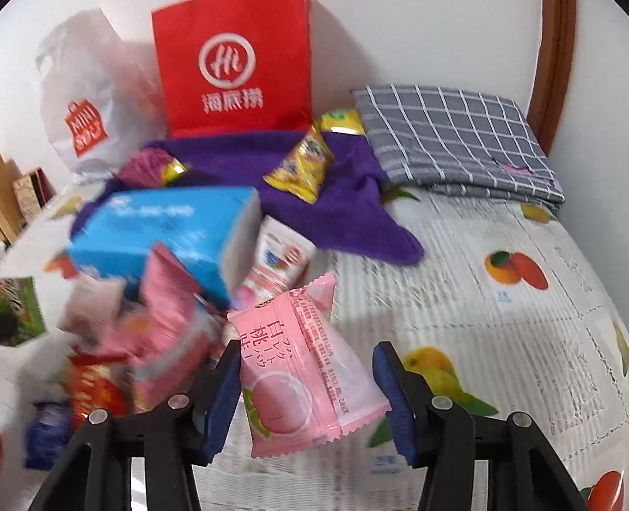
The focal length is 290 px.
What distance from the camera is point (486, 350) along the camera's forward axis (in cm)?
16.9

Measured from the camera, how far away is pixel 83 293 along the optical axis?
161 mm

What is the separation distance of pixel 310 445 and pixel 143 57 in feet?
2.066

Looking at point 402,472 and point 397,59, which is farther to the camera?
point 397,59

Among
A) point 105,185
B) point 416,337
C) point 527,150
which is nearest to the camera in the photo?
point 416,337

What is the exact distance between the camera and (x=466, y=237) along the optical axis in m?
0.265

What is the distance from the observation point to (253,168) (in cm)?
36.6

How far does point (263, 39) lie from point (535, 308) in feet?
1.459

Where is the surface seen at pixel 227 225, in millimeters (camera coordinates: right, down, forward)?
(-57, -20, 180)

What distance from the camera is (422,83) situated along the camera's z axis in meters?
0.426

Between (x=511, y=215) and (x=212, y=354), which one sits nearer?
(x=212, y=354)

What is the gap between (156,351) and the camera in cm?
12.9

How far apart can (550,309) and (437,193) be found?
7.72 inches

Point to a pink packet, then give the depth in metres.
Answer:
(305, 372), 0.098 metres

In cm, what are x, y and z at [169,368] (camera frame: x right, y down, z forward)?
(-7.9, 6.0, 13.2)

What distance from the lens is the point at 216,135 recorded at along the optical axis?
39.8cm

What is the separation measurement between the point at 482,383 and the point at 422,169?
247 mm

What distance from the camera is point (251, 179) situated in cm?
34.4
